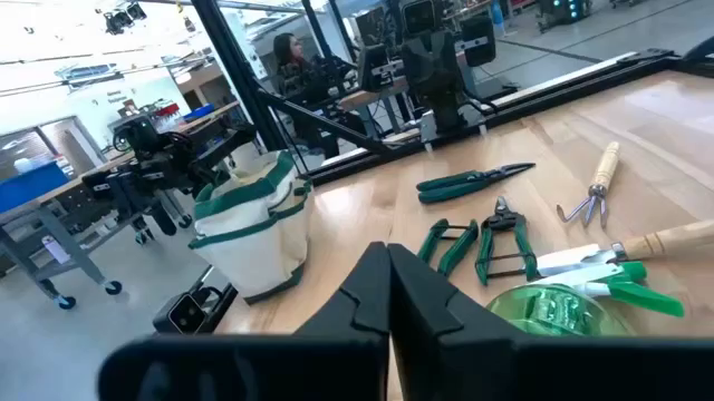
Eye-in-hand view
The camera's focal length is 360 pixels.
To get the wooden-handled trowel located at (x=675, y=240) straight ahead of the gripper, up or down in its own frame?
Down.
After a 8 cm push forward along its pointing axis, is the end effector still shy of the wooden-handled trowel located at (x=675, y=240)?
Yep.
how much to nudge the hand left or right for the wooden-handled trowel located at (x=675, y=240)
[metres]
Right: 0.234 m.
